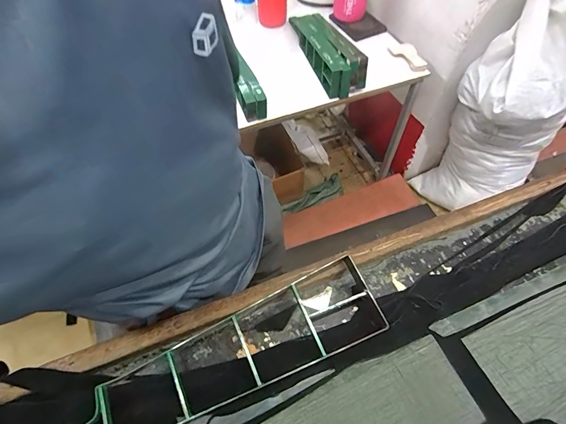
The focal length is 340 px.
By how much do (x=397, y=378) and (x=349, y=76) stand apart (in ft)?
3.182

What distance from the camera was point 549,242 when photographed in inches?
20.97

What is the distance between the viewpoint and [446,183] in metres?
1.738

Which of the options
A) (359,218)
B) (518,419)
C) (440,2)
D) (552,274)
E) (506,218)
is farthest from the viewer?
(359,218)

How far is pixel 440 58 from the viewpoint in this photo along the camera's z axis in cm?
135.0

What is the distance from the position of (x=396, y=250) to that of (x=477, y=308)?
0.134m

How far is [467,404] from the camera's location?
398 mm

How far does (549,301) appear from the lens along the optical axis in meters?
0.467

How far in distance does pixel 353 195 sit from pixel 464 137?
0.565 meters

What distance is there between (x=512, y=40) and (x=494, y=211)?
0.859 m

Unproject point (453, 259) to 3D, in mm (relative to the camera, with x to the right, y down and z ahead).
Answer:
(268, 74, 528)

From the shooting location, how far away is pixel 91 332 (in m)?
1.408

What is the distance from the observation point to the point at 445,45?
1.318 meters

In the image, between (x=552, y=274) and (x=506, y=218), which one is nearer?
(x=552, y=274)

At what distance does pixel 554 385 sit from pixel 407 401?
0.609 feet

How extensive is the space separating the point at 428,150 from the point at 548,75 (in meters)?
0.670

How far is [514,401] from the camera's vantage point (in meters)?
0.396

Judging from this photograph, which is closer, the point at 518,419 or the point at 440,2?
the point at 518,419

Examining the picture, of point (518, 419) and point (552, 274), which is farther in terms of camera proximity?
point (552, 274)

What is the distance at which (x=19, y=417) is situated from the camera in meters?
0.404

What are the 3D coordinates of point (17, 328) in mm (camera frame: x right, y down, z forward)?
(-1062, 468, 1377)

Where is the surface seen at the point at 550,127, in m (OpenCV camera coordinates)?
(0.969, -0.305, 1.230)

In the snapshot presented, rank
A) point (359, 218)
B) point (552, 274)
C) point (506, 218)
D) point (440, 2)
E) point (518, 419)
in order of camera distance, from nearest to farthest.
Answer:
1. point (518, 419)
2. point (552, 274)
3. point (506, 218)
4. point (440, 2)
5. point (359, 218)
